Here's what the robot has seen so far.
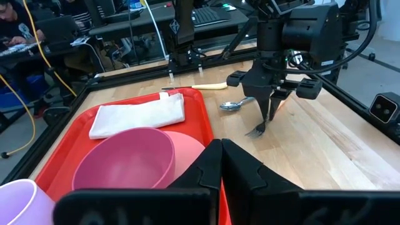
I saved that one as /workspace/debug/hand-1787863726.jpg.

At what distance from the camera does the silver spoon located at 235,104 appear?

0.50 m.

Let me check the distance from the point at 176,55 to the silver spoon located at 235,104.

0.33 m.

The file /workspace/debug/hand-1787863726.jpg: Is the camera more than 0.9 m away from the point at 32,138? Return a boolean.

True

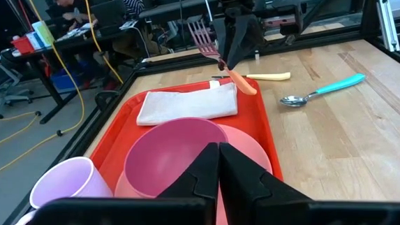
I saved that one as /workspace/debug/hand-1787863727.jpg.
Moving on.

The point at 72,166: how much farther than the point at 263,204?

0.28 m.

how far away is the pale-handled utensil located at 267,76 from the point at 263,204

0.56 m.

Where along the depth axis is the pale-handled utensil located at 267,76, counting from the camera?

0.59 m.

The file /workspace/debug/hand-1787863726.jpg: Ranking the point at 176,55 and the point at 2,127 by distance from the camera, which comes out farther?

The point at 2,127.

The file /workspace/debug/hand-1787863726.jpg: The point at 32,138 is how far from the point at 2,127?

0.68 m.

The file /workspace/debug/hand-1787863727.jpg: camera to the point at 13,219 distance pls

1.54 m.

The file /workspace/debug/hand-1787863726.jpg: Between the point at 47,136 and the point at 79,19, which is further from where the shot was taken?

The point at 79,19.

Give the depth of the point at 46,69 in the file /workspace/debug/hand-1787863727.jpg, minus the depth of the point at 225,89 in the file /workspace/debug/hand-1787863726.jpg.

2.80 m.

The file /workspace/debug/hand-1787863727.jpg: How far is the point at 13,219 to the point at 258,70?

1.94 m.

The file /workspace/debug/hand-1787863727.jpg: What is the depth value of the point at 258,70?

0.65 m.

